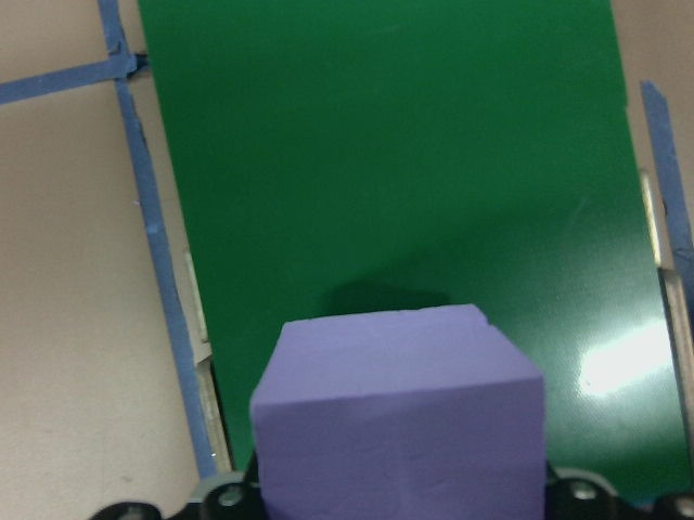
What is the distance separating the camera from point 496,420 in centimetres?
10.8

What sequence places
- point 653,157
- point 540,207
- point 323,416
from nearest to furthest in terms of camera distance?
point 323,416 → point 540,207 → point 653,157

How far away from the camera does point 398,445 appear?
4.27 inches

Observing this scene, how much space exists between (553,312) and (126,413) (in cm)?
20.4

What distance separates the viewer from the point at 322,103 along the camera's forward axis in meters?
0.164

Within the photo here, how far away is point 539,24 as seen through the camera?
0.158 metres

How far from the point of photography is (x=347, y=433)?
0.108 meters

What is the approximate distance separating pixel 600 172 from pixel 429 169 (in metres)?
0.054

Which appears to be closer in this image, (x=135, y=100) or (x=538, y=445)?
(x=538, y=445)

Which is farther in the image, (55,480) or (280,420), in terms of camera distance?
(55,480)

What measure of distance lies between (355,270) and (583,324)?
76 mm

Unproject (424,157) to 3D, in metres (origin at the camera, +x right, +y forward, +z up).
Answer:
(0.024, 0.163, 0.034)

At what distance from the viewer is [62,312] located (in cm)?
24.7

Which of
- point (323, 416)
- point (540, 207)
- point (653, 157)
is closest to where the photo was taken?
point (323, 416)

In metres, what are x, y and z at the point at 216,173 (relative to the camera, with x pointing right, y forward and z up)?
(-0.045, 0.167, 0.029)

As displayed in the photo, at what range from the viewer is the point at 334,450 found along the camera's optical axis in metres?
0.108

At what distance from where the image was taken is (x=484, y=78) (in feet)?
0.526

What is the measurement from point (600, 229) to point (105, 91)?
0.225 meters

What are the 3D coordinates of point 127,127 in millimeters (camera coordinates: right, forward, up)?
(-108, 241, 64)

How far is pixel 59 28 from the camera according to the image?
0.241 meters

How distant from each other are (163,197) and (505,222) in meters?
0.163

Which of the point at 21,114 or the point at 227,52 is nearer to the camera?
the point at 227,52

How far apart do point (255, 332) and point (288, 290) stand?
0.018 meters
